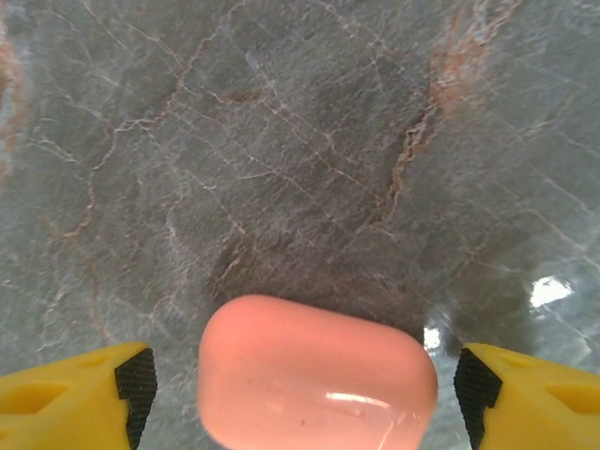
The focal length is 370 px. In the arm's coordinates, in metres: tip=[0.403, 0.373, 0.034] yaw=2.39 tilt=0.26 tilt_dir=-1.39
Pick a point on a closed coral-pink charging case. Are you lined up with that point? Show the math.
Closed coral-pink charging case: pixel (314, 380)
Going straight down, the gripper lands at: (305, 359)
Error right in the image ~ 0.004 m
Error up in the image ~ 0.003 m
Image right, in the arm's axes = (cos(yaw), sin(yaw)) = (cos(2.39), sin(2.39)) = (-0.731, 0.683)
Image up, in the arm's axes = (-sin(yaw), cos(yaw)) = (-0.683, -0.731)
Move = error right * image right + error up * image up = 0.004 * (-0.731, 0.683) + 0.003 * (-0.683, -0.731) = (-0.005, 0.001) m
Target = tip + move = (0.403, 0.373) + (-0.005, 0.001) = (0.398, 0.374) m
Distance to move = sqrt((-0.005)**2 + 0.001**2) = 0.005 m
Lined up (within 0.02 m)? 0.005 < 0.02, so yes
